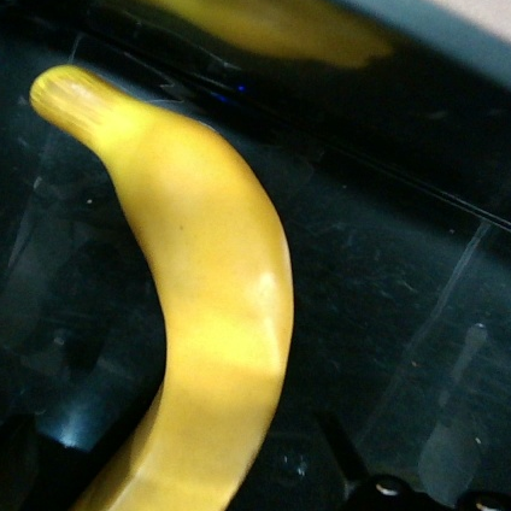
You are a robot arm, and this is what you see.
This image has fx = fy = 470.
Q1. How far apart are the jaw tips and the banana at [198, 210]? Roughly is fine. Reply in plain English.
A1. 87 mm away.

